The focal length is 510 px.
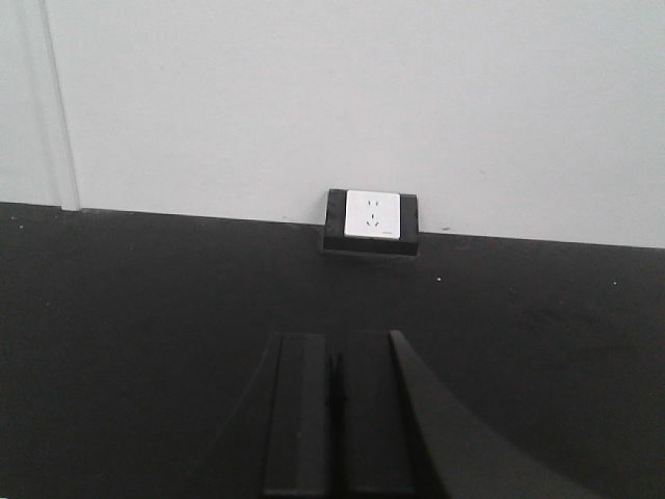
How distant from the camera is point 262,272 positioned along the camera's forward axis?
72.1 centimetres

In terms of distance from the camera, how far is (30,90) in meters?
0.782

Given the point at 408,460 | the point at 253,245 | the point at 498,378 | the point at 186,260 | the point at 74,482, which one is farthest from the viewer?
the point at 253,245

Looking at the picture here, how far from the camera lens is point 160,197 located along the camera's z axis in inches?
33.69

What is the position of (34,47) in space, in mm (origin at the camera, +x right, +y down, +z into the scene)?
(-435, -269, 752)

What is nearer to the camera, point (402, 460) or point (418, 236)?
point (402, 460)

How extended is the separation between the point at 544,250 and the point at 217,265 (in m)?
0.510

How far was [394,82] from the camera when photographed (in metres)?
0.758

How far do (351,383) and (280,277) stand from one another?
0.621 meters

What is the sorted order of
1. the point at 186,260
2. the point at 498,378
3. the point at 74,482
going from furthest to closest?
the point at 186,260
the point at 498,378
the point at 74,482

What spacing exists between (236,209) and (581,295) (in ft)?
1.766

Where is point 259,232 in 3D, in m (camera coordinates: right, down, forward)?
(-0.121, -0.001, 0.828)

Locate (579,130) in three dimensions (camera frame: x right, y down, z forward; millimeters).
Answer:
(365, -154, 779)

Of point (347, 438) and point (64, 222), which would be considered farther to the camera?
point (64, 222)

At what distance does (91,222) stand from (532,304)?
26.39 inches

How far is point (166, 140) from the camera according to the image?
0.812 metres

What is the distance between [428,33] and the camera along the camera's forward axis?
72.7 centimetres

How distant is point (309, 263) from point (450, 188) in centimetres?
26.3

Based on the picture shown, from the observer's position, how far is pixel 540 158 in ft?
2.628

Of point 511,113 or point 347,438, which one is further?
point 511,113

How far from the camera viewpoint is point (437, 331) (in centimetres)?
62.6

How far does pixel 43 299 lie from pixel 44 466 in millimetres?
262

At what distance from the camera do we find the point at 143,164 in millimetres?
831
